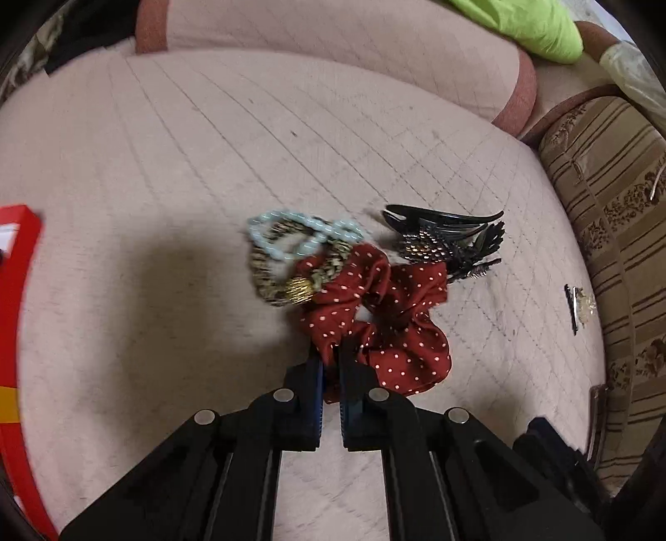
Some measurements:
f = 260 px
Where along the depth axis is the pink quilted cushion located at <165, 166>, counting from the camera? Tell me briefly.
It's 5.6 inches away.
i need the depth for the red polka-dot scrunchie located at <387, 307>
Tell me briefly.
Depth: 5.2 inches.
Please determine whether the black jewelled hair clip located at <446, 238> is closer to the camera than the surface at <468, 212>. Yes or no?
yes
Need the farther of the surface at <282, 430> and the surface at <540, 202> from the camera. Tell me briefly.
the surface at <540, 202>
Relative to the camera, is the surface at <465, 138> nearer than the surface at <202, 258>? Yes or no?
no
